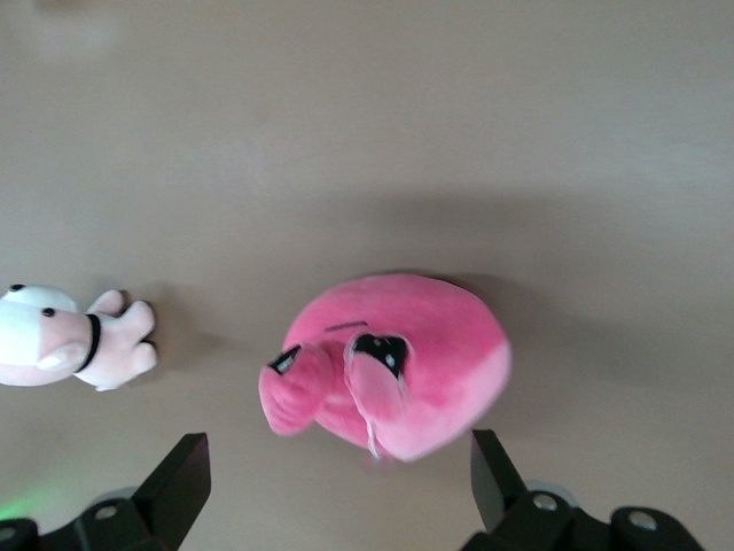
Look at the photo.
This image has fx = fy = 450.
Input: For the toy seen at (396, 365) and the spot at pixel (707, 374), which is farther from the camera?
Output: spot at pixel (707, 374)
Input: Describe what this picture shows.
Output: Two plush toys, a rounded pink one and a pale one with a black collar, lie on a plain light surface, with a gripper's black fingers at the bottom edge.
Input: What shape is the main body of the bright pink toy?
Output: Its main body is rounded, like a ball.
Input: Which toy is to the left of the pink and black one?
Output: The pale plush with a black band around its neck is to its left.
